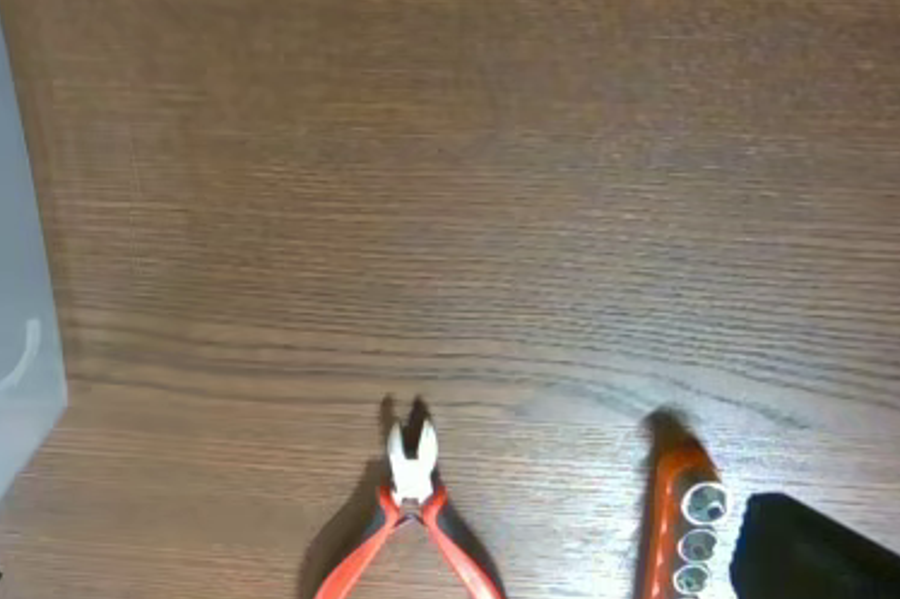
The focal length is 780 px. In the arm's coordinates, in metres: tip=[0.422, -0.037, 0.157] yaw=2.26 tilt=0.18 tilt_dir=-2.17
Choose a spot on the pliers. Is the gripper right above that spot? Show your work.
Pliers: at (412, 499)
Spot straight below the gripper: (383, 221)
Offset right in the image ~ 0.012 m
Offset up in the image ~ -0.099 m
Image right, in the arm's axes = (cos(yaw), sin(yaw)) = (cos(2.26), sin(2.26)) = (-0.636, 0.772)
Image up, in the arm's axes = (-sin(yaw), cos(yaw)) = (-0.772, -0.636)
Move = offset right * image right + offset up * image up = 0.012 * (-0.636, 0.772) + (-0.099) * (-0.772, -0.636) = (0.069, 0.072) m
Goal = tip + move = (0.422, -0.037) + (0.069, 0.072) = (0.491, 0.035) m
Distance to move = sqrt(0.069**2 + 0.072**2) = 0.100 m
Lined up (within 0.02 m)? 0.100 >= 0.02, so no
